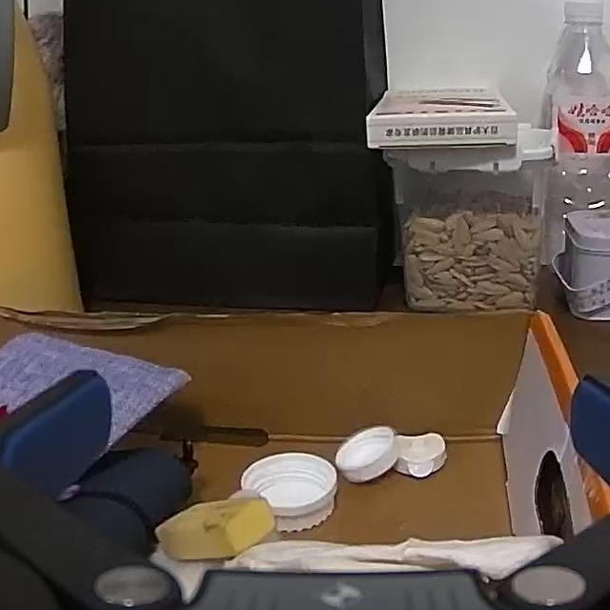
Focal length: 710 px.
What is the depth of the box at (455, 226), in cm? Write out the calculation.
Physical size ≈ 10.1 cm
Edge pixels: (401, 234), (543, 214)
Size in pixels = √((543 - 401)² + (234 - 214)²) = 143 px
Depth = focal length × physical size / size in pixels = 710 × 10.1 / 143 = 50.1 cm
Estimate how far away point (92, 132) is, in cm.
54.5
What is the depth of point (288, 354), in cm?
33.6
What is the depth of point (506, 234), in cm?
48.1
